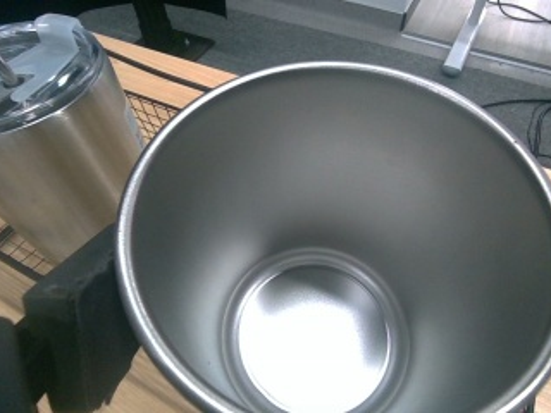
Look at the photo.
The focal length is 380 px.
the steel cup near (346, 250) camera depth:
11.4 cm
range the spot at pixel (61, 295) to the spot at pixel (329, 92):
6.7 cm
